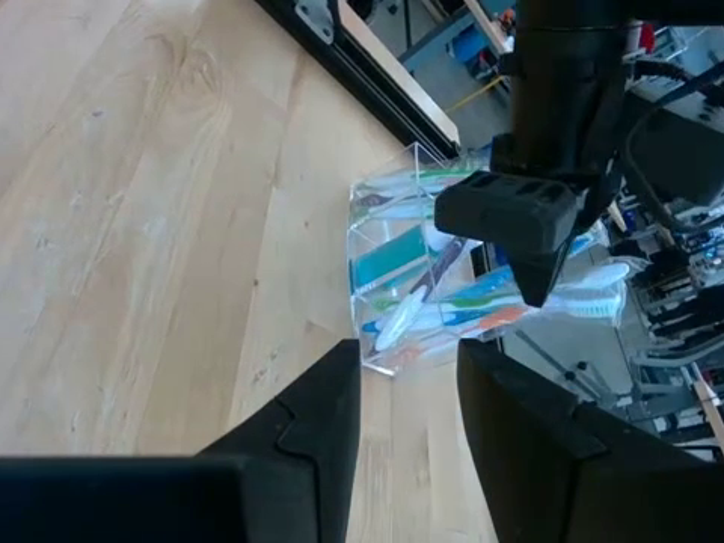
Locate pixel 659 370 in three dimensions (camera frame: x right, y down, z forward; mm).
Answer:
(1873, 621, 3035)

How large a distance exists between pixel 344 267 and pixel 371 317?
0.174 ft

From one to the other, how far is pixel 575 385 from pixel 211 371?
139.37 inches

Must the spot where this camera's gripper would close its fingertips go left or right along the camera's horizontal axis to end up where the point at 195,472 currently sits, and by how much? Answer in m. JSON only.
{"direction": "left", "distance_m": 0.022}

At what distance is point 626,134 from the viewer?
0.765ft

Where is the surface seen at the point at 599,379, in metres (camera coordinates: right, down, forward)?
(1.832, 0.832, 3.733)

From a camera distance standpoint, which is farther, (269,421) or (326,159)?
(326,159)

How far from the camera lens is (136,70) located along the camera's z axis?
1.030 ft

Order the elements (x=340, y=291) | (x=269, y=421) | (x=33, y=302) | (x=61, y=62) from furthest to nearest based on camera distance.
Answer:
(x=340, y=291) > (x=61, y=62) > (x=33, y=302) > (x=269, y=421)

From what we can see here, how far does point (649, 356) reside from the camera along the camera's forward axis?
3.148 meters

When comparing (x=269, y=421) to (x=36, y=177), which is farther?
(x=36, y=177)

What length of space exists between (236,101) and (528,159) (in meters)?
0.239

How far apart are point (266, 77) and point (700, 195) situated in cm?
34.4

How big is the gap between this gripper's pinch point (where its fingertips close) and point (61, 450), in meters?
0.171

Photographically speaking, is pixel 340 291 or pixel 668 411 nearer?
pixel 340 291

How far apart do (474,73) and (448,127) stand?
340.3 cm

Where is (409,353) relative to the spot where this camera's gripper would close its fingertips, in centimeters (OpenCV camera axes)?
(2.7, 4.5, 27.0)

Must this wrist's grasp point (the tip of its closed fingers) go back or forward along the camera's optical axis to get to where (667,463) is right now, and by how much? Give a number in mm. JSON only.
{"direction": "back", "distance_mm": 55}

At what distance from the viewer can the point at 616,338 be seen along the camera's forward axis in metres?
4.639

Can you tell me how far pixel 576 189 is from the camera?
0.798ft

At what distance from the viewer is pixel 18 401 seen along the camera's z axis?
194 millimetres

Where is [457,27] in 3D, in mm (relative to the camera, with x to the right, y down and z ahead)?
(437, -1112, 2215)

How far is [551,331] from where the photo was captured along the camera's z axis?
137.16 inches

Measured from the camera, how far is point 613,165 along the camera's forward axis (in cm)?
24.3

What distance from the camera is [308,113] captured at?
0.457 m

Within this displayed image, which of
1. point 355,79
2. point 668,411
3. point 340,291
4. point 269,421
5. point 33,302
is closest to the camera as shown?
point 269,421

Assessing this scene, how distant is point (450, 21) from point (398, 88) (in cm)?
188.6
